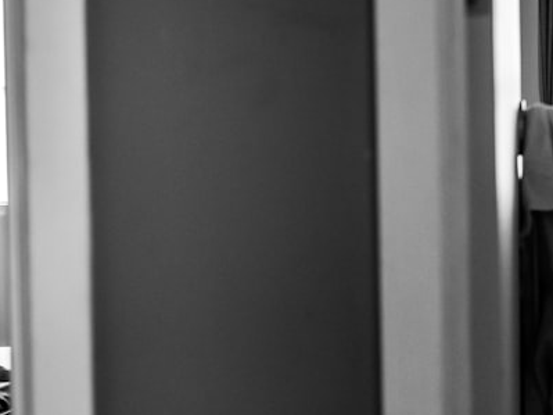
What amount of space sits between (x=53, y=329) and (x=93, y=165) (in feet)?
0.49

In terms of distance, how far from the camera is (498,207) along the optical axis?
0.98m

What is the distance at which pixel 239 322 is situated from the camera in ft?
3.15

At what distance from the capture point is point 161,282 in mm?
967

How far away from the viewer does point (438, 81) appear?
92 cm

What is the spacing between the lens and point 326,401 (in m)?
0.95

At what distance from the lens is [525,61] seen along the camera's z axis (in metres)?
4.14

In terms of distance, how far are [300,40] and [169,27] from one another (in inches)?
4.6

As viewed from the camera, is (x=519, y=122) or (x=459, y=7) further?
(x=519, y=122)

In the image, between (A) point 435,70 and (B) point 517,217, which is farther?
(B) point 517,217

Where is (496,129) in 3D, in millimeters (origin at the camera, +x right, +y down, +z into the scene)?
(201, -70, 974)

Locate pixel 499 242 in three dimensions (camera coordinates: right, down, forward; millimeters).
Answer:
(207, 32, 983)

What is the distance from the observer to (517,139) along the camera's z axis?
4.55 ft

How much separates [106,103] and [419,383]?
1.22ft

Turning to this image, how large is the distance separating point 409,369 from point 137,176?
0.97ft

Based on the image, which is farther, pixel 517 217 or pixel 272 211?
pixel 517 217

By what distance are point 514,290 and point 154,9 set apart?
555mm

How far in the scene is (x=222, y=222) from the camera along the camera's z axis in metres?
0.97

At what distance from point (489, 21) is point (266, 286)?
306mm

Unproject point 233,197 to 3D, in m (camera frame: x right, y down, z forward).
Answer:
(-0.04, -0.01, 0.97)

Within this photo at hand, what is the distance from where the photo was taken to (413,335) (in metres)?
0.92
